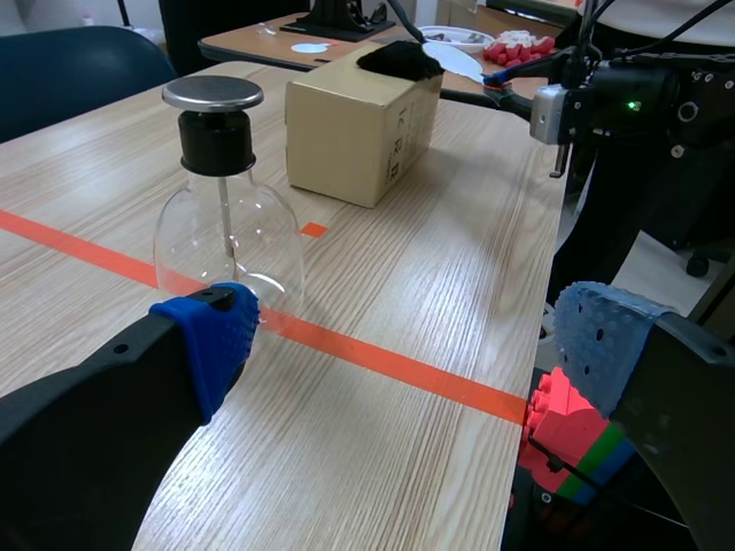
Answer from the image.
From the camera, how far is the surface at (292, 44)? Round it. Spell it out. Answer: Eighty-eight centimetres
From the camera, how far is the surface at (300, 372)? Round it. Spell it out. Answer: Twenty-nine centimetres
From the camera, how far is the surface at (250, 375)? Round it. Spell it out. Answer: Twenty-eight centimetres
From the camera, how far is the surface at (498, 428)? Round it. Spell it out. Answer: Twenty-six centimetres
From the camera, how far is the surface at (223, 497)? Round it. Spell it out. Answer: Twenty-two centimetres
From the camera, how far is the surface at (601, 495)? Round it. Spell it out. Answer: Twenty-five centimetres
